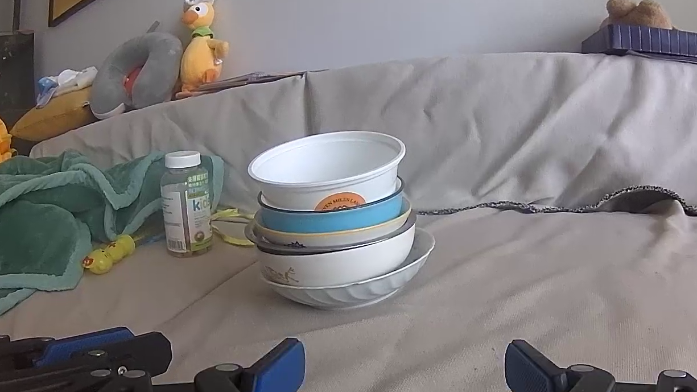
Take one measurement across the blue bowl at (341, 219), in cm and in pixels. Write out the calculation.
Actual size ≈ 13.5 cm
Edges: (256, 216), (402, 203)
Size in pixels = √((402 − 256)² + (216 − 203)²) = 147 px
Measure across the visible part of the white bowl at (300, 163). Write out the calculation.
Actual size ≈ 12.6 cm
Edges: (256, 181), (399, 162)
Size in pixels = √((399 − 256)² + (181 − 162)²) = 144 px
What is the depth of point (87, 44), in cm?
111.5
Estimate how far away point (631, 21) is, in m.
0.626
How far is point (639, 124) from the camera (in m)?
0.626
